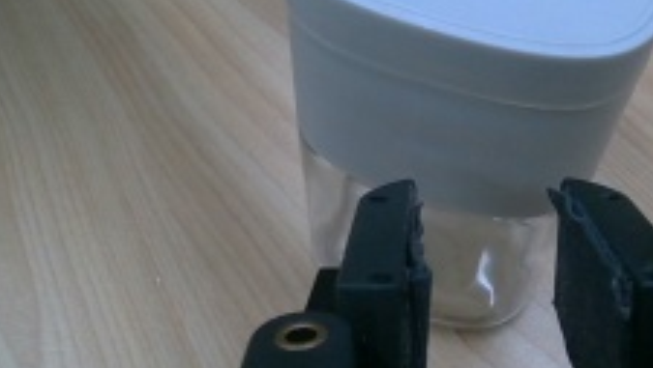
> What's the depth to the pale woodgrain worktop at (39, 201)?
The z-distance from the camera to the pale woodgrain worktop at (39, 201) is 0.225 meters.
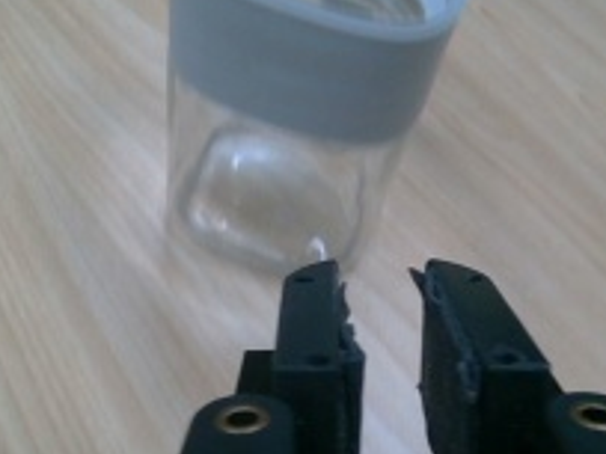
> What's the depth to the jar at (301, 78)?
The z-distance from the camera to the jar at (301, 78) is 0.174 meters.
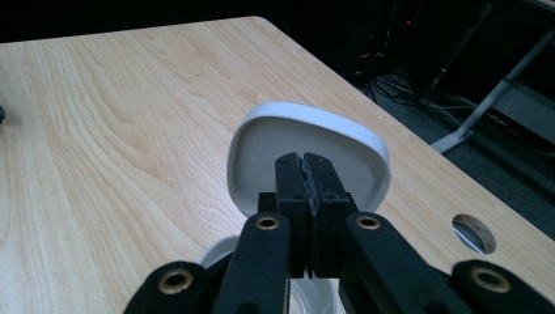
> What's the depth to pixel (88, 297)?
The z-distance from the camera to pixel (88, 297) is 0.212 meters.
